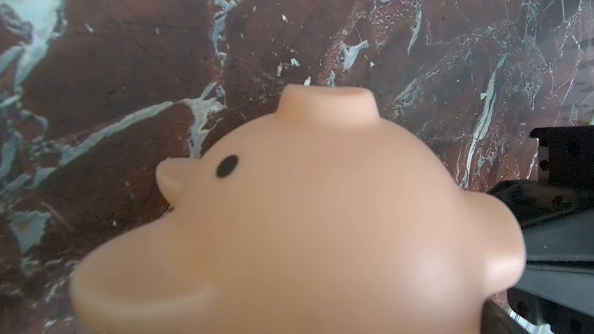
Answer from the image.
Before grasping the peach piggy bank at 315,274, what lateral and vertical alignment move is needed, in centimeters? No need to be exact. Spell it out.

left: zero centimetres / up: four centimetres

